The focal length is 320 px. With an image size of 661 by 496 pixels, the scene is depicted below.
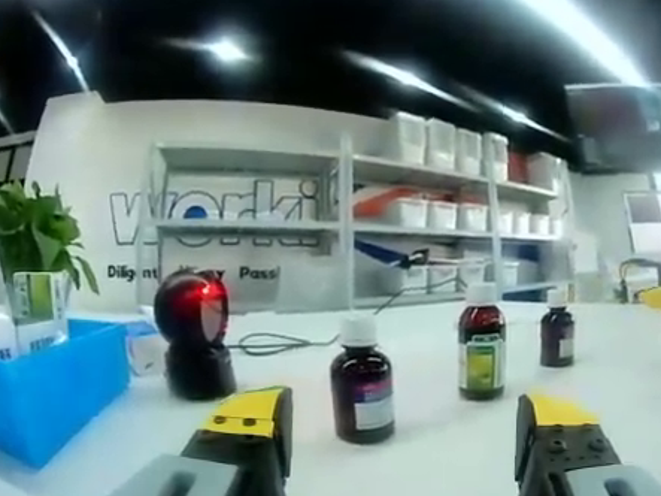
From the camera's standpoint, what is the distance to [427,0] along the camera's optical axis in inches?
58.65

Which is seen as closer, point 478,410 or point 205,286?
point 478,410

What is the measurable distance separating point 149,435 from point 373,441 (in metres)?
0.19

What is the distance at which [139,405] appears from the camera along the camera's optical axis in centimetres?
26.5

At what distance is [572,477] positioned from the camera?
42 mm

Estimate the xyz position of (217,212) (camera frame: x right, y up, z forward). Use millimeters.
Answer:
(-615, 189, 1621)

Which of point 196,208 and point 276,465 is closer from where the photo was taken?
point 276,465

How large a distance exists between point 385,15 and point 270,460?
7.450ft

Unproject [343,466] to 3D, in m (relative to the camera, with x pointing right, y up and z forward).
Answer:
(0.002, -0.143, 0.174)

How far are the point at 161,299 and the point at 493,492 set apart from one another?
0.33 meters

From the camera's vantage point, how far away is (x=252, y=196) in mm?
1679

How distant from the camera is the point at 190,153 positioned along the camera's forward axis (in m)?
1.39

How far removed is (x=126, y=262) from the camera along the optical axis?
149.4cm

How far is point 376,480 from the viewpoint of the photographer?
15.4 centimetres

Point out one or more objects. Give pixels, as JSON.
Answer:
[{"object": "back wall", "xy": [87, 197]}]

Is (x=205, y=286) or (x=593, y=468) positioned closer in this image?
(x=593, y=468)

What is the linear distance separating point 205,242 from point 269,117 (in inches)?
32.62

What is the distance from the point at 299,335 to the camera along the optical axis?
0.65 m
